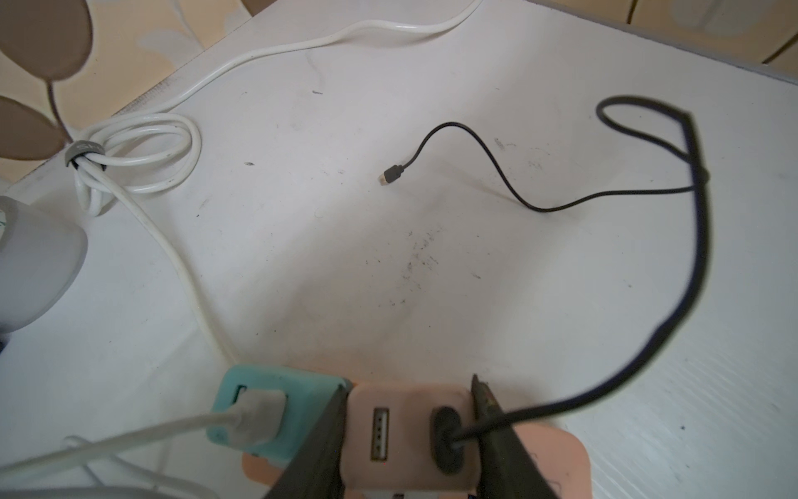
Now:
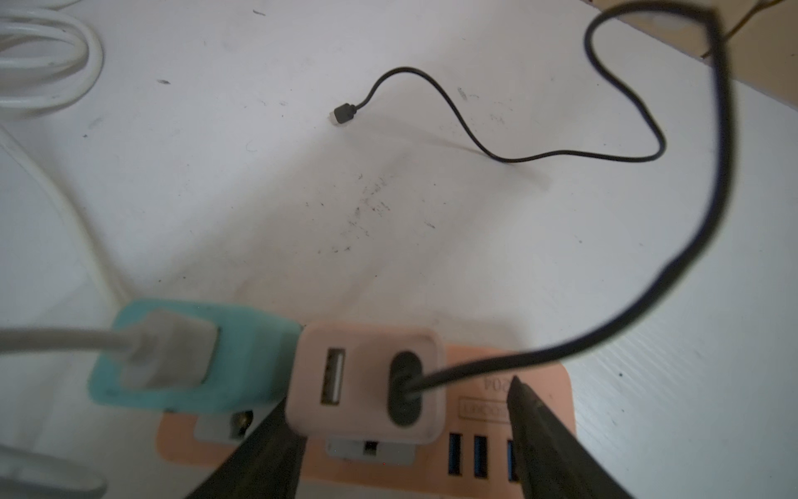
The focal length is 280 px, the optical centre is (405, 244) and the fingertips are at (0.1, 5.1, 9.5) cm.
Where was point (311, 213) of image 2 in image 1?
[370, 270]
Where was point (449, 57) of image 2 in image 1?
[486, 108]
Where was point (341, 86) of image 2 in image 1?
[389, 148]
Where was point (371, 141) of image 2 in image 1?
[418, 197]
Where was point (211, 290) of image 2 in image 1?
[296, 342]
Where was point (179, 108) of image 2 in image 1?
[261, 184]
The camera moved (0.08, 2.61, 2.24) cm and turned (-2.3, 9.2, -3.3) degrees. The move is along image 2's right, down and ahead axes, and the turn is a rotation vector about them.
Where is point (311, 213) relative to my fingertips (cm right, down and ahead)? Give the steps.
In image 1: (370, 270)
Lens distortion: small, but non-square pixels can throw off triangulation
Depth ≈ 18.1 cm
Right of the camera = (x - centre x) · depth / focal length = (311 - 405) · 18.1 / 280 = -6.1 cm
Down from the camera = (y - centre y) · depth / focal length = (213 - 244) · 18.1 / 280 = -2.0 cm
From the fingertips = (right, down, depth) - fingertips = (-6.1, -2.0, 18.1) - (0.1, 5.1, 9.5) = (-6.2, -7.1, 8.6) cm
Is that point where the fingertips would close? no
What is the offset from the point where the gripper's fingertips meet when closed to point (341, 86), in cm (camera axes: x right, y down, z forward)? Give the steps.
In image 1: (389, 148)
Lens distortion: small
Without the rotation = (389, 148) rotated by (2.3, -9.2, 3.3) degrees = (349, 131)
Parallax in y = 131 - 86 = 45 px
Pixels from centre = 131 - 244 = -113 px
Depth = (focal length · move down - pixels from centre · move ahead) / parallax = (280 · 2.61 - (-113) · 2.24) / 45 = (730.8 - (-253.12)) / 45 = 983.92 / 45 = 21.9 cm
Right of the camera ≈ -5.1 cm
Down from the camera ≈ -11.6 cm
From the fingertips = (right, down, depth) - fingertips = (-5.1, -11.6, 21.9) - (0.1, 5.1, 9.5) = (-5.2, -16.7, 12.4) cm
Is that point where the fingertips would close? no
